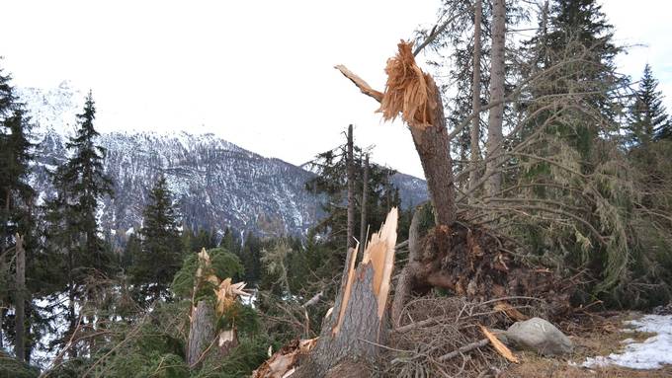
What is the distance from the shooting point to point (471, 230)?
525 cm

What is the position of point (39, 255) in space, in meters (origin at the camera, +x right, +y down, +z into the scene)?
(-10.19, 2.27, 15.25)

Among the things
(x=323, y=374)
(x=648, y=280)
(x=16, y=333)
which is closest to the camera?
(x=323, y=374)

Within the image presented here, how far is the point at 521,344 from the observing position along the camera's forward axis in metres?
4.06

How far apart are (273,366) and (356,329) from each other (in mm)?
684

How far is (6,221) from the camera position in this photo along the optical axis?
45.4 feet

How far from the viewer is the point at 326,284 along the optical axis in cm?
732

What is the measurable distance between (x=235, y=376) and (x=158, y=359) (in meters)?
0.59

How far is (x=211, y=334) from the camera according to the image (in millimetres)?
4047

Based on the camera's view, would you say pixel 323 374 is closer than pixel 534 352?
Yes

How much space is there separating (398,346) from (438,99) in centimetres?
216

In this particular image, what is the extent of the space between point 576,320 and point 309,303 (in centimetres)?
344

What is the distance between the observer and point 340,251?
13711 millimetres

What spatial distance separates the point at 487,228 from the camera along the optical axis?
5.42 meters

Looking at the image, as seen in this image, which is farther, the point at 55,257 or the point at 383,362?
the point at 55,257

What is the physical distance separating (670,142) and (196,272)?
902cm

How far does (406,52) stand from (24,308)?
46.6 ft

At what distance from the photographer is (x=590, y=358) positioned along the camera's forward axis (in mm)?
3850

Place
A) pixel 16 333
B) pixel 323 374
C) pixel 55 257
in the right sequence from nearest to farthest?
1. pixel 323 374
2. pixel 16 333
3. pixel 55 257

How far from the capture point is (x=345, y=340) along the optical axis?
129 inches

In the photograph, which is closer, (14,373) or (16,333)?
(14,373)

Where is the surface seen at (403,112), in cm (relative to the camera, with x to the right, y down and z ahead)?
(57, -65, 377)

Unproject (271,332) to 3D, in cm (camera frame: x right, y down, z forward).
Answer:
(-82, 182, 563)
